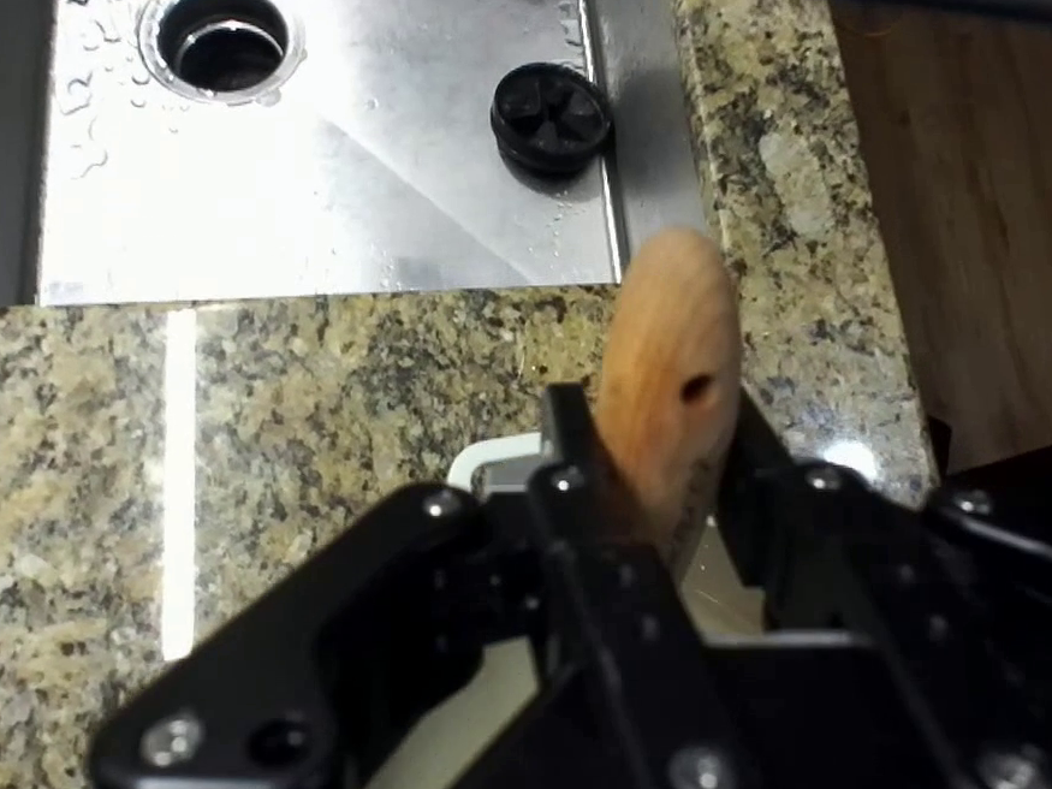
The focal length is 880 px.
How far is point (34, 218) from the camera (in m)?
0.565
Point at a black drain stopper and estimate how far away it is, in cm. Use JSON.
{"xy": [553, 125], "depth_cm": 61.8}
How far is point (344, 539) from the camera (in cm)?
11.2
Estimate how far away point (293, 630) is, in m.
0.095
